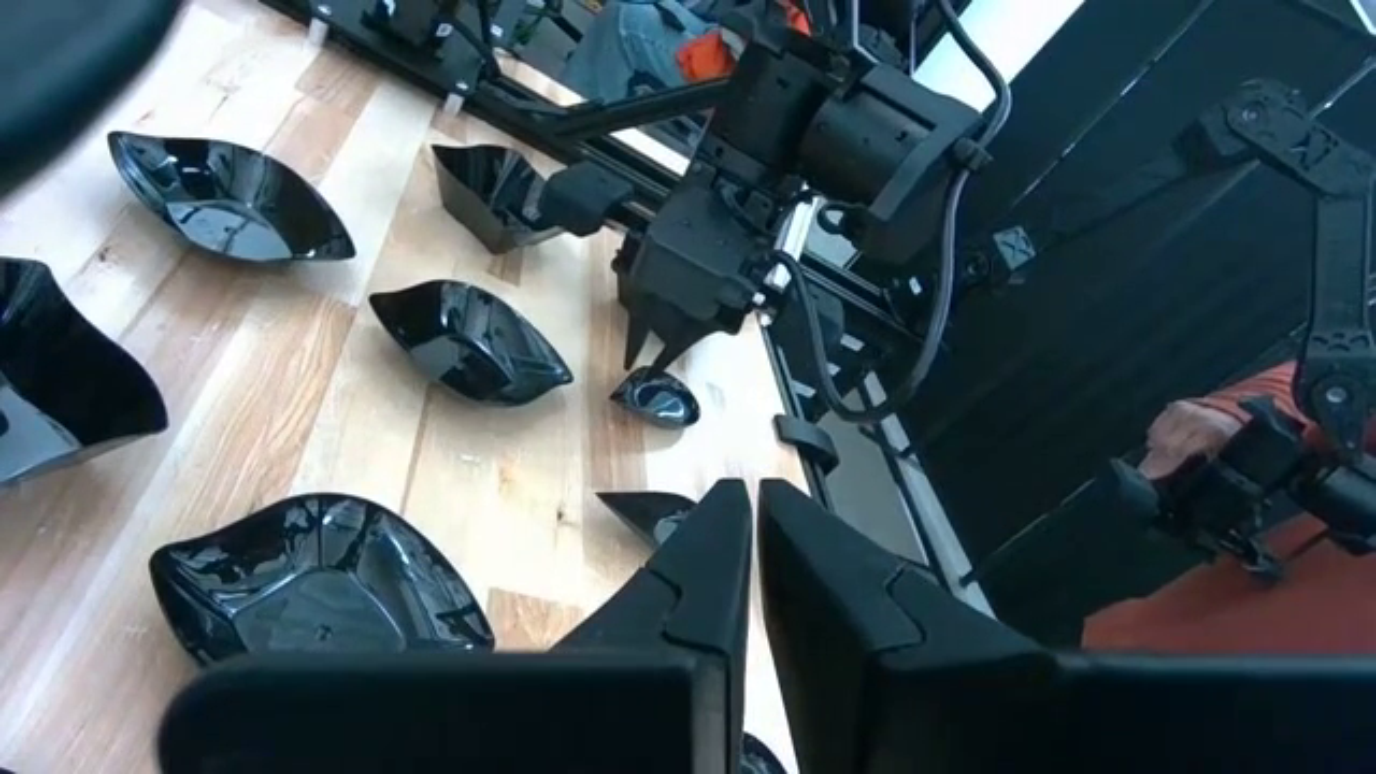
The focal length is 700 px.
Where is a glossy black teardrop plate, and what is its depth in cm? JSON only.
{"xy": [480, 351], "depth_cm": 36.5}
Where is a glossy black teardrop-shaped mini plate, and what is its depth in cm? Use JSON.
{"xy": [317, 579], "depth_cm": 24.5}
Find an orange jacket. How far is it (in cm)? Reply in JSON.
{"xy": [704, 56], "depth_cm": 191.4}
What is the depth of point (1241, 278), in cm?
181.1
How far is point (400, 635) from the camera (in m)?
0.248
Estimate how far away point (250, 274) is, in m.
0.346
